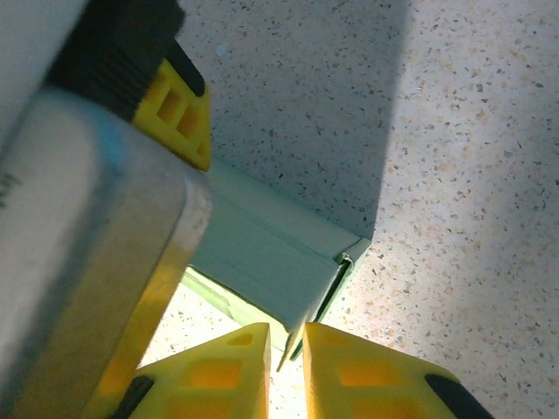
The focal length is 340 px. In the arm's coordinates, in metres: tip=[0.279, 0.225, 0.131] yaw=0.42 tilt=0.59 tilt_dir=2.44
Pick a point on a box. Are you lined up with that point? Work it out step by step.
Box: at (272, 253)
Where the gripper would land: (299, 325)
Gap right in the image ≈ -0.012 m
Gap up in the image ≈ 0.023 m
Image right, in the arm's axes = (cos(yaw), sin(yaw)) = (cos(0.42), sin(0.42)) = (0.913, 0.408)
Image up, in the arm's axes = (-sin(yaw), cos(yaw)) = (-0.408, 0.913)
Move = gap right · image right + gap up · image up = -0.012 · (0.913, 0.408) + 0.023 · (-0.408, 0.913) = (-0.020, 0.016) m
New position = tip + move = (0.279, 0.225) + (-0.020, 0.016) = (0.259, 0.241) m
Distance to move = √((-0.020)² + 0.016²) = 0.026 m
Lined up (within 0.02 m)? 0.026 ≥ 0.02, so no
